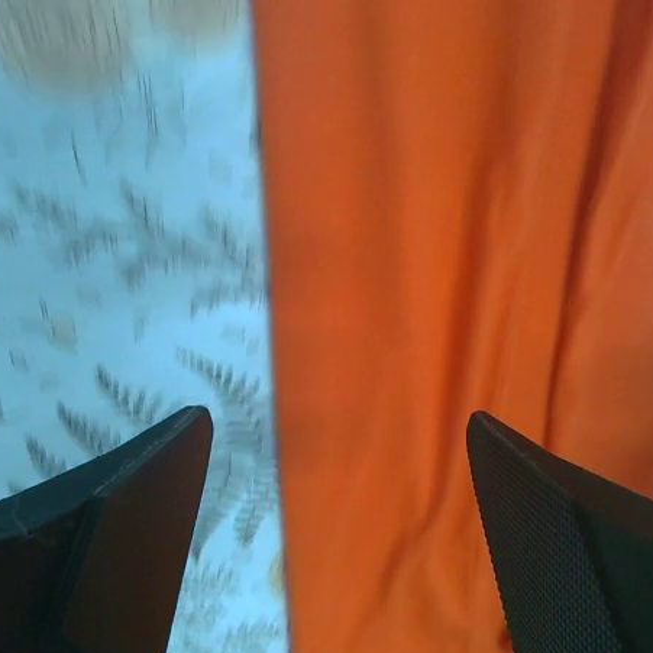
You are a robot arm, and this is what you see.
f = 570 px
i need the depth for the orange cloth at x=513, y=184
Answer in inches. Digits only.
8.5
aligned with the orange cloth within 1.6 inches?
no
